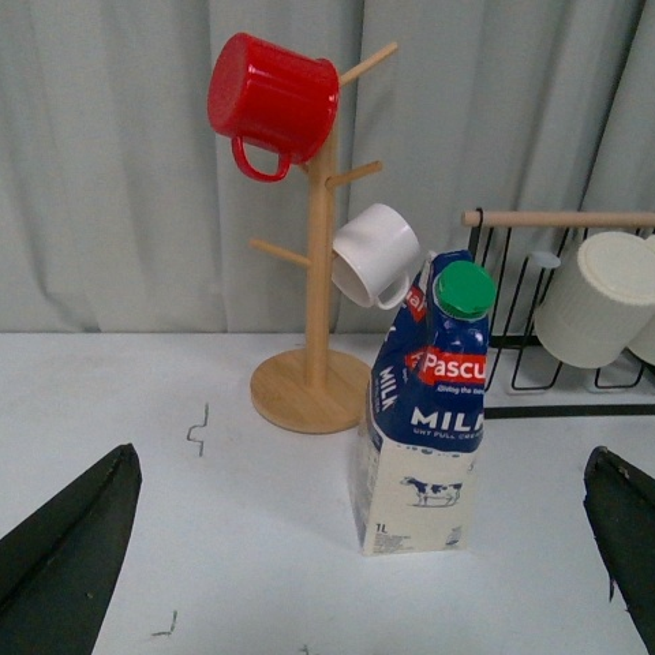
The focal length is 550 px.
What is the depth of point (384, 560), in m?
0.380
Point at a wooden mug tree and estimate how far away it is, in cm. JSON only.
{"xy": [307, 389], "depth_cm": 52.0}
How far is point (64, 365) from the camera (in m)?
0.572
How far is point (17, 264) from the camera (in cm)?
55.4
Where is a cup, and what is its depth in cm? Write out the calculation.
Position in the image: (377, 246)
Opposite edges: (359, 305), (387, 207)
Size in the image = √((387 − 359)² + (305 − 207)²) = 102 px
True size ≈ 9.0 cm
Distance from the camera = focal length × true size ÷ size in the image = 550 × 9.0 ÷ 102 = 48.5 cm
